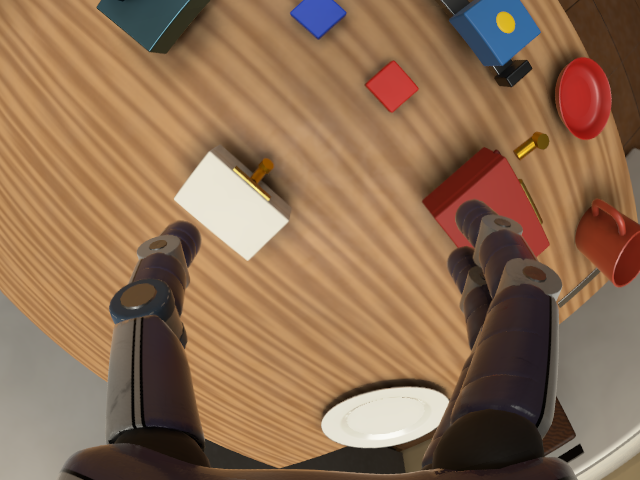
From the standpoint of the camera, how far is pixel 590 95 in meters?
0.25

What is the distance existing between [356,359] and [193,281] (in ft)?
0.89

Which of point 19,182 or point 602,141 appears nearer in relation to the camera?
point 602,141

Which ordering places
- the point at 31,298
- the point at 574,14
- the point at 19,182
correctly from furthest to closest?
1. the point at 574,14
2. the point at 31,298
3. the point at 19,182

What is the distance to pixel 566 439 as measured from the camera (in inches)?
20.73

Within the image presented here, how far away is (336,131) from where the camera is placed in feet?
0.98

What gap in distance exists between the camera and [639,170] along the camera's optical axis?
84.9cm

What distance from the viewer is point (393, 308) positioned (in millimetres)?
406

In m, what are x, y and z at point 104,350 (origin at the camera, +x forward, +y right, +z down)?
(0.475, -0.419, 0.215)

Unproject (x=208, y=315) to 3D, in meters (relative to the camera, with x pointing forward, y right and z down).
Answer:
(0.416, -0.160, 0.108)

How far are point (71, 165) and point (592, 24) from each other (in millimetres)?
1718

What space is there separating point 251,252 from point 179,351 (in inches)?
9.50

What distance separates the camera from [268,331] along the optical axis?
0.43m

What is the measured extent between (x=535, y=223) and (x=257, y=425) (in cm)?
62.4

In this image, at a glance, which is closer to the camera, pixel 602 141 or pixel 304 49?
pixel 304 49

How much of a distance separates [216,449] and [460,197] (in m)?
1.45

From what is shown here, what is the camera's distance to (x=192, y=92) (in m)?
0.28

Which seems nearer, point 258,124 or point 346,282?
point 258,124

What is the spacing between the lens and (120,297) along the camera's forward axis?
0.255 feet

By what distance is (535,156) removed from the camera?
301 millimetres

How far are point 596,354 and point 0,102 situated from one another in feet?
5.16

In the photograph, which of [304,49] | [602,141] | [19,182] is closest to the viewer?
[304,49]

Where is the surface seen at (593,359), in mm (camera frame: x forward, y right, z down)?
(689, 905, 396)
